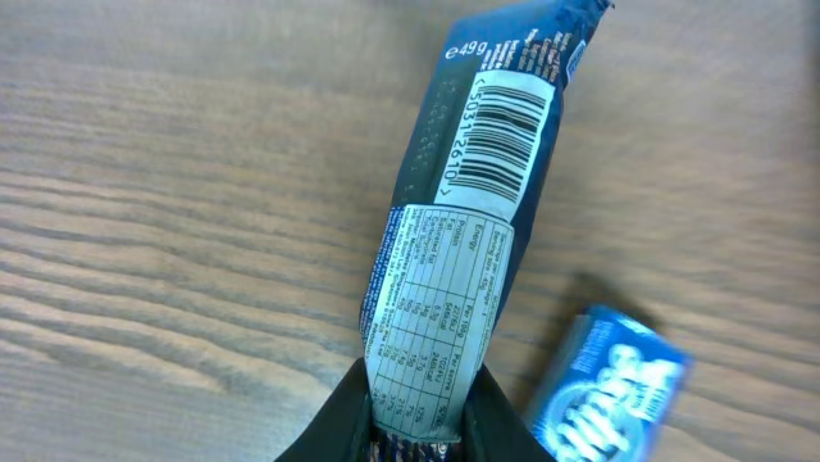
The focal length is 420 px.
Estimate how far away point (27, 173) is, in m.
0.197
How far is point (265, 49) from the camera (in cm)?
21.0
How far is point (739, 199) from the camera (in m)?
0.187
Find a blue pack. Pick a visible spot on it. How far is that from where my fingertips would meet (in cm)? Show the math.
Where the fingertips would meet: at (409, 380), depth ≈ 9.5 cm
Blue pack: at (482, 141), depth ≈ 7.7 cm
Forward = object depth − fingertip depth = 7.7 − 9.5 = -1.8 cm
Right of the fingertips ≈ 1.4 cm
Down from the fingertips ≈ -5.0 cm
Distance = √(forward² + right² + down²) = √((-1.8)² + 1.4² + (-5.0)²) = 5.5 cm
